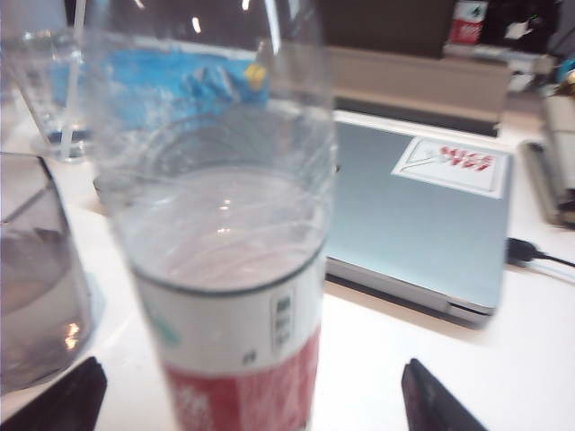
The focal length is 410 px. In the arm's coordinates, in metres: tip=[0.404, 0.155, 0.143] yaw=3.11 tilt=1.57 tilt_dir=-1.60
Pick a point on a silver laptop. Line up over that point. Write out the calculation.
Silver laptop: at (418, 235)
Going straight down, the gripper lands: below the picture
Offset right in the picture ≈ 0.097 m
Offset up in the picture ≈ 0.181 m
Picture right, in the arm's axes = (cos(yaw), sin(yaw)) = (cos(3.11), sin(3.11)) = (-1.000, 0.032)
Picture up, in the arm's axes = (-sin(yaw), cos(yaw)) = (-0.032, -1.000)
Move = offset right * picture right + offset up * picture up = 0.097 * (-1.000, 0.032) + 0.181 * (-0.032, -1.000) = (-0.103, -0.178) m
Target = tip + move = (0.404, 0.155) + (-0.103, -0.178) = (0.301, -0.023) m
Distance to move = sqrt((-0.103)^2 + (-0.178)^2) = 0.206 m
Lined up already (within 0.02 m)? 0.206 >= 0.02, so no
